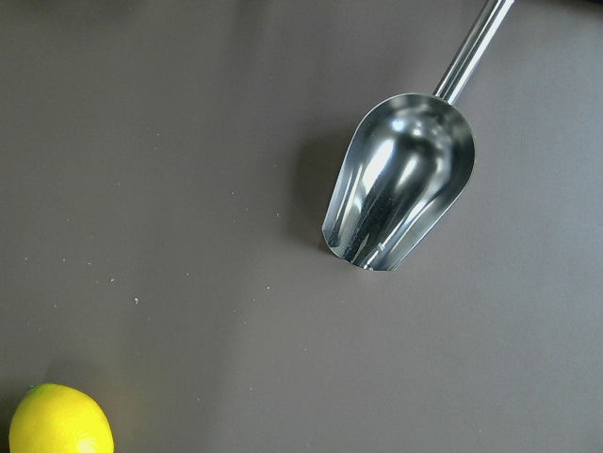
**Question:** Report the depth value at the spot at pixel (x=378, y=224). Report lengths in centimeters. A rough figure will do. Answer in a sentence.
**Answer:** It's 36 centimeters away.

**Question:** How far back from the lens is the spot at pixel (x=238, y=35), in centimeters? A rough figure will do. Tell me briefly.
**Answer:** Looks like 38 centimeters.

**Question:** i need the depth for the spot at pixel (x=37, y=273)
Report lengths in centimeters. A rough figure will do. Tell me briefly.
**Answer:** Depth: 38 centimeters.

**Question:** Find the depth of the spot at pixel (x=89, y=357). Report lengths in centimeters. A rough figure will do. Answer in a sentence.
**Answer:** It's about 37 centimeters away.

